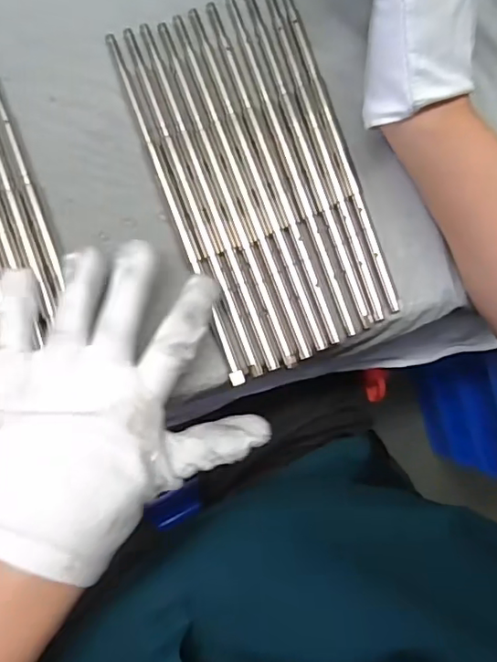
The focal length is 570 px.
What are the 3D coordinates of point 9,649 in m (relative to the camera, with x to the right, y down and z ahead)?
(-0.097, 0.130, 0.235)

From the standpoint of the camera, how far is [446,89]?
0.270 meters

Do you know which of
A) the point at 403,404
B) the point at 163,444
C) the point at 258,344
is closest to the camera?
the point at 163,444

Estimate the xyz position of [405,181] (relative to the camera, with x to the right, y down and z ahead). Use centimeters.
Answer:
(9.4, -9.0, 33.6)

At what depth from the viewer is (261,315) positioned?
322 millimetres

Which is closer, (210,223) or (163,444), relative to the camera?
(163,444)

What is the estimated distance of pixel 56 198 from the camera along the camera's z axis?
323 millimetres

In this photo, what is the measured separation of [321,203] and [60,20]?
0.605 ft

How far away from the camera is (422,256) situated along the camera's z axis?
33.5 centimetres

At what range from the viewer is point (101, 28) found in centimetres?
33.0

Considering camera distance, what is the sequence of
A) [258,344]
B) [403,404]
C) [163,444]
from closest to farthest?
[163,444], [258,344], [403,404]

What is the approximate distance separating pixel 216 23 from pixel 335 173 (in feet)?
0.376

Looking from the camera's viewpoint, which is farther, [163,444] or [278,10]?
[278,10]

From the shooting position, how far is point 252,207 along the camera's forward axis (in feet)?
1.068

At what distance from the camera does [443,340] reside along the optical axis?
1.413 feet

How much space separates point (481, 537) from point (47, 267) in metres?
0.251

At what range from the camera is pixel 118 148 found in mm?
331

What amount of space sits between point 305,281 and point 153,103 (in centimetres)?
13.6

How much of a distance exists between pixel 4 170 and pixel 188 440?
18.2 centimetres

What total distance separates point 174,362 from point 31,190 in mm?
131

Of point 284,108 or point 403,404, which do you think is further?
point 403,404

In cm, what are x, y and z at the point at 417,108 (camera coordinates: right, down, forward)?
(8.2, -10.8, 27.0)

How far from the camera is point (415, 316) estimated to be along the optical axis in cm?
33.9
